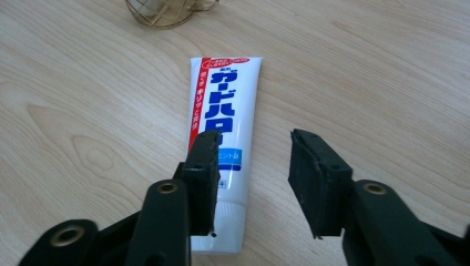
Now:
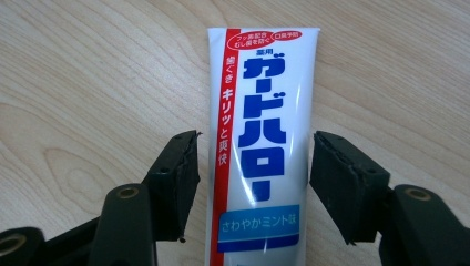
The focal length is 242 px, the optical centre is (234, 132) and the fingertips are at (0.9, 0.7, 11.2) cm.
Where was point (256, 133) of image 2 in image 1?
[216, 110]
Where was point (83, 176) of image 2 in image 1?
[99, 153]
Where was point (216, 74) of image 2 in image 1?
[194, 82]
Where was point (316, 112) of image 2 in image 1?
[262, 109]
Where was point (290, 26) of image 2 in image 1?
[243, 56]
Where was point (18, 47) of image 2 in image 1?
[60, 72]
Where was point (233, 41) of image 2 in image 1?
[205, 64]
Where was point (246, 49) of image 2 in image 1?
[213, 68]
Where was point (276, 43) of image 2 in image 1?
[232, 64]
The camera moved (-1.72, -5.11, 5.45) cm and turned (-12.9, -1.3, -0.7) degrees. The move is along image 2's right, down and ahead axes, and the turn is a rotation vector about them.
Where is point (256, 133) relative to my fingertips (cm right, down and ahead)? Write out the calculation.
Match in image 1: (216, 110)
Lens distortion: small
Without the rotation = (216, 110) rotated by (12.9, 1.3, 0.7) degrees = (221, 53)
Shift in y = 53 − 133 = -80 px
Pixels from centre = 53 − 132 = -79 px
Depth = (focal length × move down − pixels from centre × move ahead) ÷ shift = (242 × (-5.11) − (-79) × 5.45) ÷ (-80) = (-1236.62 − (-430.55)) ÷ (-80) = -806.07 ÷ (-80) = 10.1 cm
Right of the camera = (x − centre x) × depth ÷ focal length = (256 − 234) × 10.1 ÷ 242 = 0.9 cm
Down from the camera = (y − centre y) × depth ÷ focal length = (133 − 132) × 10.1 ÷ 242 = 0.0 cm
Offset = (right, down, depth) − fingertips = (0.9, 0.0, 10.1) − (0.9, 0.7, 11.2) = (0.0, -0.7, -1.1) cm
Is that point where the fingertips would close? yes
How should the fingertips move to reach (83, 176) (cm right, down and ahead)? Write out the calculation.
Match in image 1: (99, 153)
Lens distortion: small
Without the rotation = (99, 153) rotated by (12.9, 1.3, 0.7) degrees = (105, 97)
Shift in y = 97 − 176 = -79 px
Pixels from centre = 97 − 132 = -35 px
Depth = (focal length × move down − pixels from centre × move ahead) ÷ shift = (242 × (-5.11) − (-35) × 5.45) ÷ (-79) = (-1236.62 − (-190.75)) ÷ (-79) = -1045.87 ÷ (-79) = 13.2 cm
Right of the camera = (x − centre x) × depth ÷ focal length = (83 − 234) × 13.2 ÷ 242 = -8.2 cm
Down from the camera = (y − centre y) × depth ÷ focal length = (176 − 132) × 13.2 ÷ 242 = 2.4 cm
Offset = (right, down, depth) − fingertips = (-8.2, 2.4, 13.2) − (0.9, 0.7, 11.2) = (-9.1, 1.7, 2.0) cm
Is that point where the fingertips would close? no
